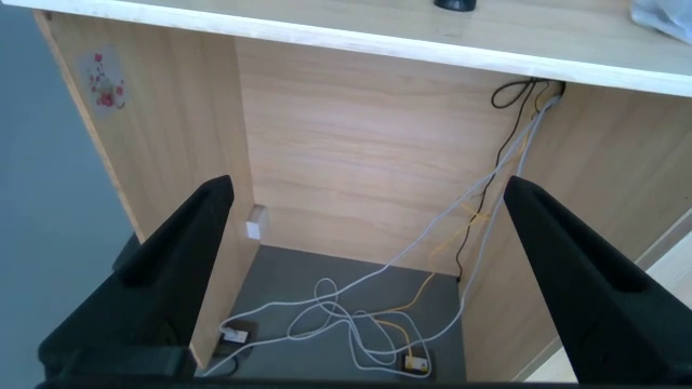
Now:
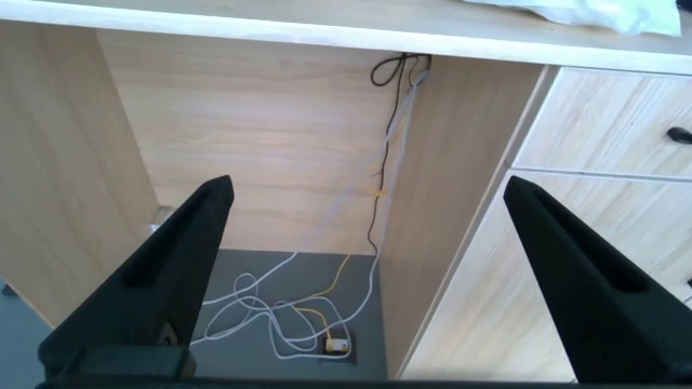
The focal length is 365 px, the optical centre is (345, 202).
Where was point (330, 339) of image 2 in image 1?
[410, 357]
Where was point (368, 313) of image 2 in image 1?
[448, 334]
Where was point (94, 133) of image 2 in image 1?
[222, 134]
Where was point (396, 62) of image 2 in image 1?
[522, 85]
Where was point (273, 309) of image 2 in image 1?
[353, 318]
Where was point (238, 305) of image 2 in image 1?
[319, 309]
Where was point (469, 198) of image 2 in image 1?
[637, 241]
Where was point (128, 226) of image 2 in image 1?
[231, 223]
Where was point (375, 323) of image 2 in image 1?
[456, 346]
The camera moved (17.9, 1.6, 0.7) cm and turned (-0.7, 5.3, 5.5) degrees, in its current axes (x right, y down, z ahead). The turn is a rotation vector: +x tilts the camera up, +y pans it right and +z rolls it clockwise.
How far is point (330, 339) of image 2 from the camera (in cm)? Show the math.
In image 1: (410, 357)
Lens distortion: small
With the camera's turn undone = (410, 357) rotated by (0.7, -5.3, -5.5) degrees = (389, 344)
Disparity in x = 389 − 330 = 59 px
Pixels from centre = 389 − 345 = 44 px
Depth = (focal length × move right − pixels from centre × move ahead) ÷ disparity = (365 × 17.9 − 44 × 0.7) ÷ 59 = (6533.5 − 30.8) ÷ 59 = 6502.7 ÷ 59 = 110.2 cm
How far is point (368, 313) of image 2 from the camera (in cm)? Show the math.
In image 1: (448, 334)
Lens distortion: small
With the camera's turn undone = (448, 334) rotated by (0.7, -5.3, -5.5) degrees = (424, 317)
Disparity in x = 424 − 368 = 56 px
Pixels from centre = 424 − 345 = 79 px
Depth = (focal length × move right − pixels from centre × move ahead) ÷ disparity = (365 × 17.9 − 79 × 0.7) ÷ 56 = (6533.5 − 55.3) ÷ 56 = 6478.2 ÷ 56 = 115.7 cm
